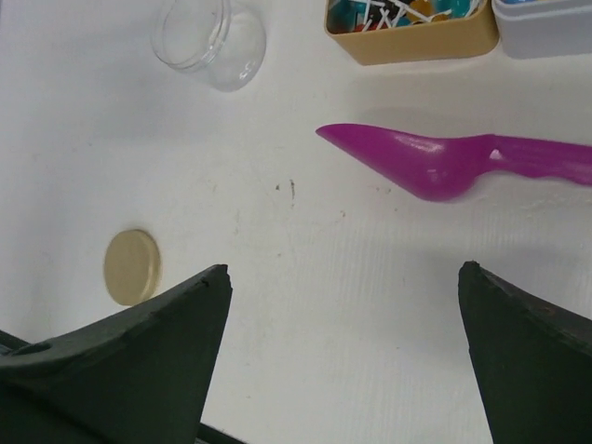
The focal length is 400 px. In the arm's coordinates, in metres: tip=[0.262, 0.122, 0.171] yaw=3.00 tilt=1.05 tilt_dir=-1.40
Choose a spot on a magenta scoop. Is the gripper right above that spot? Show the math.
Magenta scoop: at (435, 167)
Spot straight below the gripper: (448, 266)
Gap right in the image: about 0.004 m
Gap up in the image: about 0.062 m
Image right, in the arm's axes = (cos(yaw), sin(yaw)) = (cos(3.00), sin(3.00)) = (-0.990, 0.141)
Image up, in the arm's axes = (-sin(yaw), cos(yaw)) = (-0.141, -0.990)
Move = gap right * image right + gap up * image up = 0.004 * (-0.990, 0.141) + 0.062 * (-0.141, -0.990) = (-0.013, -0.061) m
New position = tip + move = (0.262, 0.122) + (-0.013, -0.061) = (0.249, 0.061) m
Distance to move = sqrt((-0.013)^2 + (-0.061)^2) = 0.062 m
Lined up (within 0.02 m)? 0.062 >= 0.02, so no
